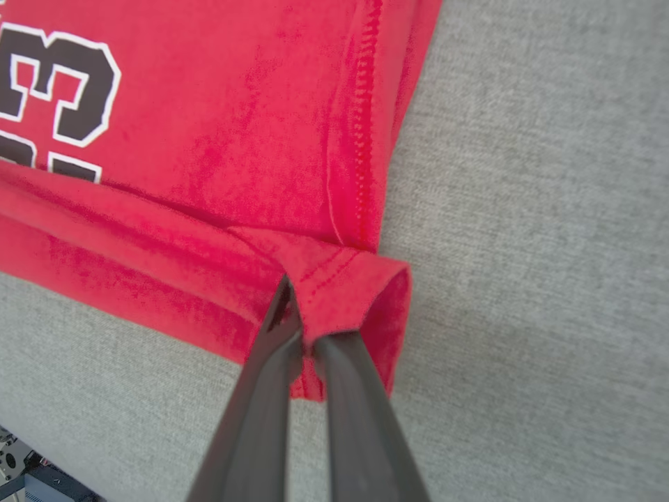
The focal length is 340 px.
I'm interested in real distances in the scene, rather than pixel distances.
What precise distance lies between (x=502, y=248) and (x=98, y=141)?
0.165 meters

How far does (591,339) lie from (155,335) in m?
0.152

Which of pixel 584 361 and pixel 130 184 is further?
pixel 130 184

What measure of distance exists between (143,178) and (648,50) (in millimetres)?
175

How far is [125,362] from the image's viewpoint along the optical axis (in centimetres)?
13.6

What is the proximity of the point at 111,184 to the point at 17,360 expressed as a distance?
0.103 metres

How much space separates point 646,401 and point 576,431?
0.070 ft

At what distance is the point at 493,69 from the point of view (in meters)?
0.109

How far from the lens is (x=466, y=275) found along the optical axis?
4.43 inches

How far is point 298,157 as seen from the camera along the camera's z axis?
0.121m

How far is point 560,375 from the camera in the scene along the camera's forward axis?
0.111 meters

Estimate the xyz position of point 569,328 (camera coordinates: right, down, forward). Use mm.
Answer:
(70, 23, 110)

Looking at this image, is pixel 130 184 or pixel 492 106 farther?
pixel 130 184

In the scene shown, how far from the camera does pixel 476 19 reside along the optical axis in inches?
4.29

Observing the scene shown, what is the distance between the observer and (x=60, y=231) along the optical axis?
0.135 metres

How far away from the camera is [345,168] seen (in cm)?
11.5

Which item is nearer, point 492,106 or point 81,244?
point 492,106

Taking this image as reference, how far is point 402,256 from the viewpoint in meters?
0.115

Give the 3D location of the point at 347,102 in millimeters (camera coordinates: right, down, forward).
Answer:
(4, -49, 114)

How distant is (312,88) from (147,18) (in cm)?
8.1

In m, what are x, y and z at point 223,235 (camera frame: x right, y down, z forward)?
(-0.041, -0.006, 0.123)
